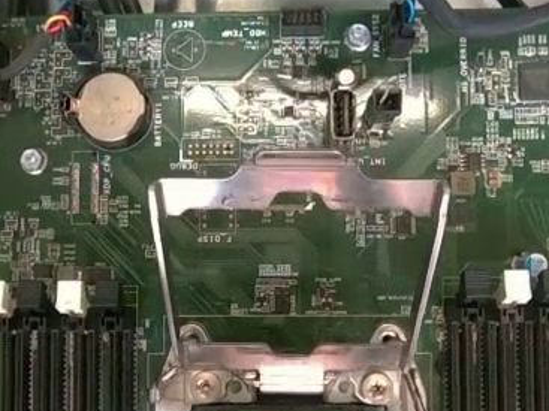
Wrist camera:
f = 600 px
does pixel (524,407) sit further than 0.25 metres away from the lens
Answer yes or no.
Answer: no
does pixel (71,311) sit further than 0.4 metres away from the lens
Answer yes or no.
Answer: no
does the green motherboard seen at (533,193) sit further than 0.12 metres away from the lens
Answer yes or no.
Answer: yes
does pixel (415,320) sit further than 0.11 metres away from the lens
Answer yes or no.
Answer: yes
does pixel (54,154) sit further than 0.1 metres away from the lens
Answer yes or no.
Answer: yes
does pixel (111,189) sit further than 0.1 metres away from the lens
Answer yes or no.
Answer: yes
